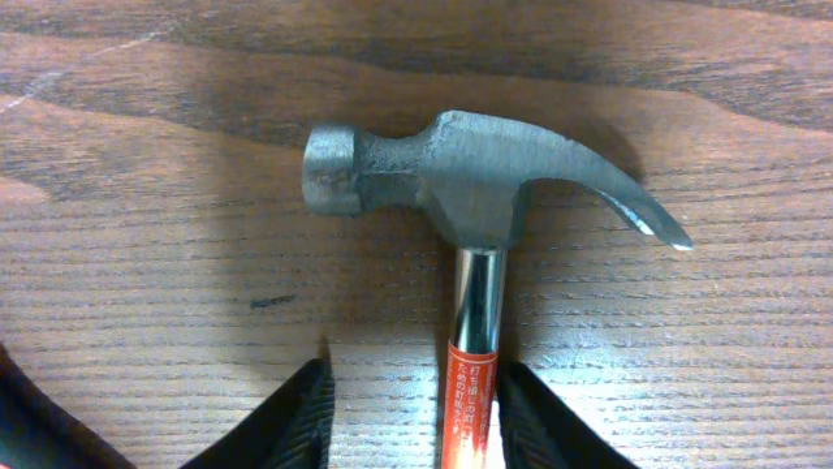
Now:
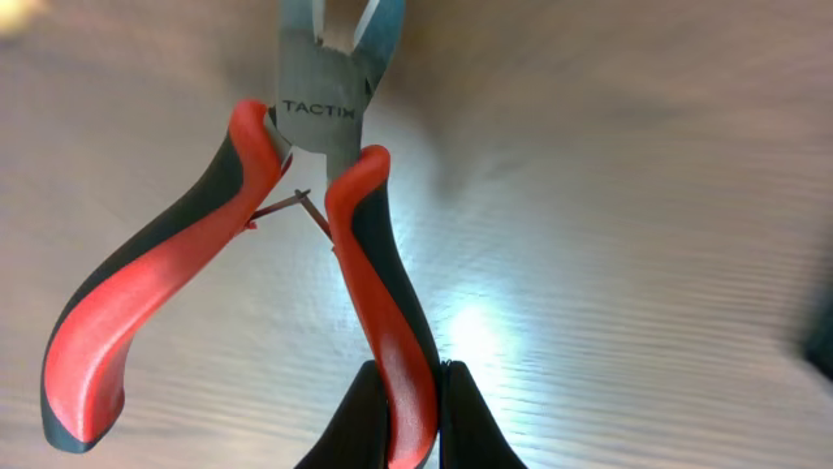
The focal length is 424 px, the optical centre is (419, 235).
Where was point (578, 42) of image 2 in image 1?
[333, 73]
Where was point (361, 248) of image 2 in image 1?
moved
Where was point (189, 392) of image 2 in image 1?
out of view
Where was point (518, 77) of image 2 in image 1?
[252, 149]
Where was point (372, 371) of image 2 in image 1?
on the gripper
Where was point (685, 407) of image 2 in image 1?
out of view
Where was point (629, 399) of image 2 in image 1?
out of view
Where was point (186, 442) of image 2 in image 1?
out of view
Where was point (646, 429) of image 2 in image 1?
out of view
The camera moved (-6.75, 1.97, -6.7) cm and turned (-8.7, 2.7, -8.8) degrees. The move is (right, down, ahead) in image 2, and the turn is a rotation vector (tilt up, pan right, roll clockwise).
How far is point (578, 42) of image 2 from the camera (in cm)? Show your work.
Match in image 1: (333, 73)
Lens distortion: small
Without the rotation = (333, 73) rotated by (8.7, -2.7, 8.8) degrees = (338, -22)
Shift in x = 338 - 578 = -240 px
Pixels from centre = 338 - 419 = -81 px
Depth = (focal length * move right - pixels from centre * move ahead) / shift = (424 * (-6.75) - (-81) * (-6.7)) / (-240) = (-2862 - 542.7) / (-240) = -3404.7 / (-240) = 14.2 cm
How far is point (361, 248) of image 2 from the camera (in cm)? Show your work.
Match in image 1: it moved, so can't triangulate
Estimated depth: about 8.0 cm
